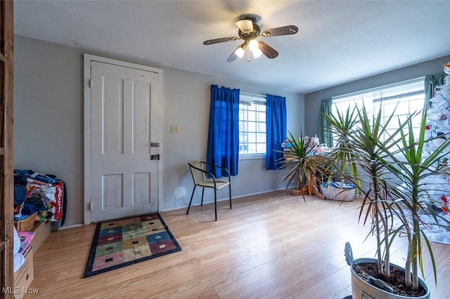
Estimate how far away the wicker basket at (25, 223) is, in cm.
173.9
